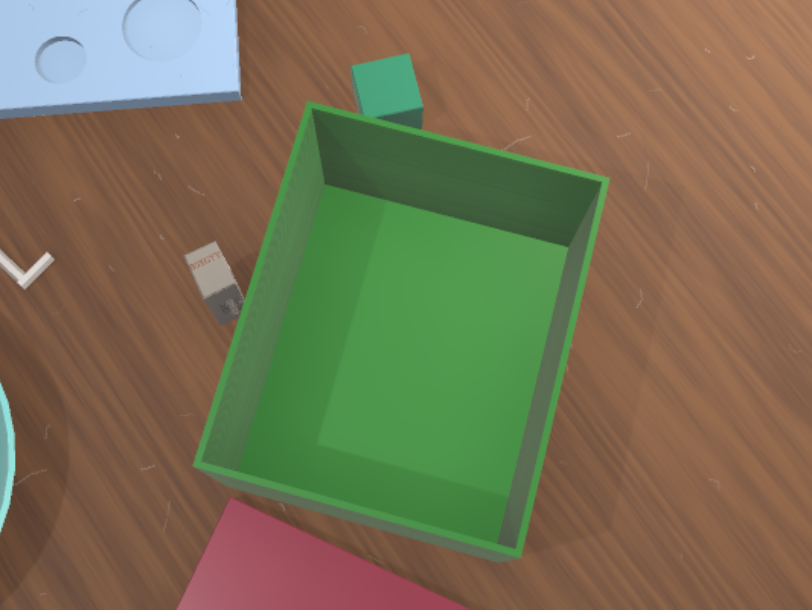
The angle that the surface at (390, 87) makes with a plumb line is 90°.
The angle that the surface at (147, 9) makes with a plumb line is 89°.
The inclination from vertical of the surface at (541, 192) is 0°.
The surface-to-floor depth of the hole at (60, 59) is 0.5 cm.
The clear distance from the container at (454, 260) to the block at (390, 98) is 2.6 cm.
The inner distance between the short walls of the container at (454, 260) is 15.6 cm.
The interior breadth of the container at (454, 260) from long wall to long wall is 12.8 cm.
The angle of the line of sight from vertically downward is 13°.
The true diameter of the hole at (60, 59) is 2.7 cm.
